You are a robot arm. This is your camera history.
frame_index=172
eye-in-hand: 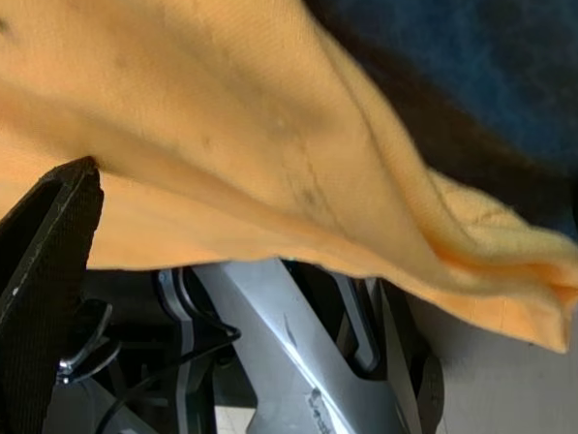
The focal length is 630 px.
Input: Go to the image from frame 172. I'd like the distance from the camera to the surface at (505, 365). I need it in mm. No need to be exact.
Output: 794 millimeters
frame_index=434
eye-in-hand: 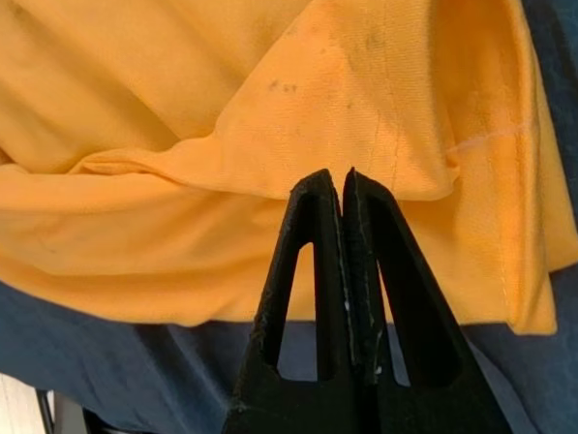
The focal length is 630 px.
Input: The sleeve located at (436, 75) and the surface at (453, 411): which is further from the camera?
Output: The sleeve located at (436, 75)
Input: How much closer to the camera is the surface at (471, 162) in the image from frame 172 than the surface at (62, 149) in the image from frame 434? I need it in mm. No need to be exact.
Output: 122 millimeters
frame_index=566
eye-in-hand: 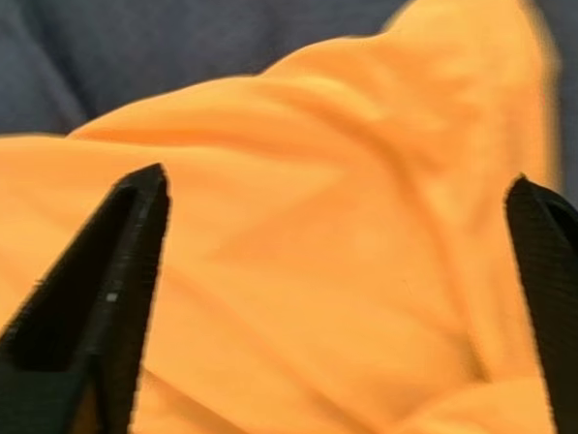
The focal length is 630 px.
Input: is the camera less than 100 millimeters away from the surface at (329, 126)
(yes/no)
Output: No
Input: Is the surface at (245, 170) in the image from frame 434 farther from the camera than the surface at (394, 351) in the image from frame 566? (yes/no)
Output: No
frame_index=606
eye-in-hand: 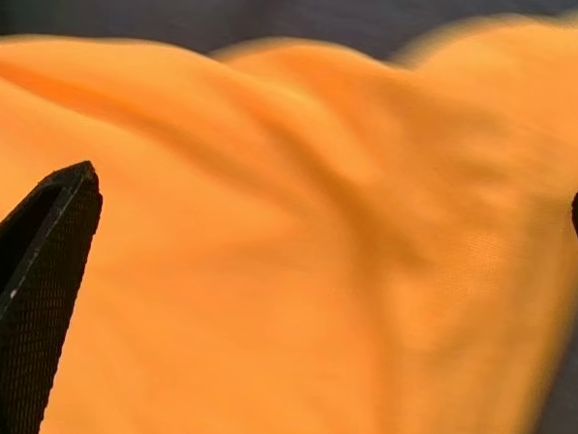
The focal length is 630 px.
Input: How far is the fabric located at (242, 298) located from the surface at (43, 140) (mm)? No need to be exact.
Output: 73 millimeters
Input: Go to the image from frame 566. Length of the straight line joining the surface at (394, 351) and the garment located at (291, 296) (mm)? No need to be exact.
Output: 40 millimeters
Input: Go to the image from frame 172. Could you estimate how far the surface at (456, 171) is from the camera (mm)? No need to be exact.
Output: 111 millimeters
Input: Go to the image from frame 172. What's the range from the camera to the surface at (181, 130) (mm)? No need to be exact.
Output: 103 millimeters
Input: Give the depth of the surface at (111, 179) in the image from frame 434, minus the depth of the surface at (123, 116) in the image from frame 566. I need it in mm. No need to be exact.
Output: -36 millimeters
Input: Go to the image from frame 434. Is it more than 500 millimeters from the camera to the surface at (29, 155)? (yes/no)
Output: No
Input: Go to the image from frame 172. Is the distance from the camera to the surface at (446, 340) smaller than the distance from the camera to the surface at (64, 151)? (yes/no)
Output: No
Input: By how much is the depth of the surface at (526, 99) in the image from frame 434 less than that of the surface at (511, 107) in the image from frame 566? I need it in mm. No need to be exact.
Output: 38 millimeters
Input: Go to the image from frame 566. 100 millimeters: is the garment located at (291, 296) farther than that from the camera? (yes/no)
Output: Yes
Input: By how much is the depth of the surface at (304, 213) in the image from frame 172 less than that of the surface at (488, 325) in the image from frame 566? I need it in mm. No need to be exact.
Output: 95 millimeters
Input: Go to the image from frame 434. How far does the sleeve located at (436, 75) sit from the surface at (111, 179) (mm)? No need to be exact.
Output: 113 millimeters
